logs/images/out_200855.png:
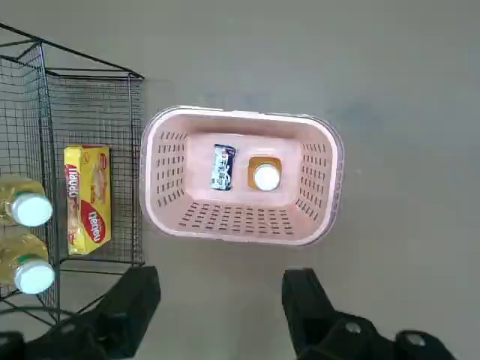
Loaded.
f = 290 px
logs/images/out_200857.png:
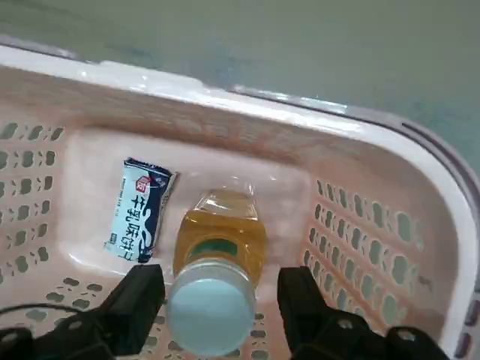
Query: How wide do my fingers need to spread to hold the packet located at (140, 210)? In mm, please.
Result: 40 mm
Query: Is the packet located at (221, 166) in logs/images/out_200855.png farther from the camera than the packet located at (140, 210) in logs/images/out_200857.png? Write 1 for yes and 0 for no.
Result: 1
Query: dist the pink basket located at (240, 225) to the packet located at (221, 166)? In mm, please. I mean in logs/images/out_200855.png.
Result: 134 mm
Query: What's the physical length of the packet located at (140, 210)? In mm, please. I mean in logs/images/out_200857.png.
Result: 89 mm
